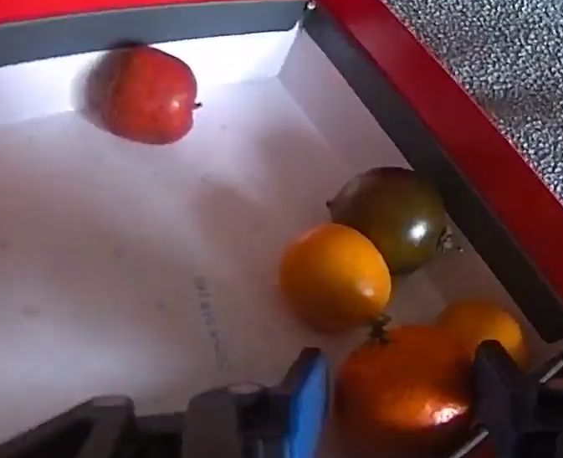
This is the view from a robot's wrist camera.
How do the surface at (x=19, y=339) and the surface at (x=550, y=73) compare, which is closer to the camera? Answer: It looks like the surface at (x=19, y=339) is nearer.
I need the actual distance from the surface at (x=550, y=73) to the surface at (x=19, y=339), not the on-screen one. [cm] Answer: Roughly 19 centimeters in a straight line.
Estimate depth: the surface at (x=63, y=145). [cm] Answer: 21 centimeters or so.
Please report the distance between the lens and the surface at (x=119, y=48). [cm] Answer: That's 22 centimeters.
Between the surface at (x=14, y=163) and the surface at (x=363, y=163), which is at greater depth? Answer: It's the surface at (x=363, y=163).
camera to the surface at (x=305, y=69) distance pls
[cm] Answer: About 25 centimeters.
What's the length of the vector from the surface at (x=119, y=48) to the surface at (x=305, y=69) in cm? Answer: Best guess: 8 centimeters.
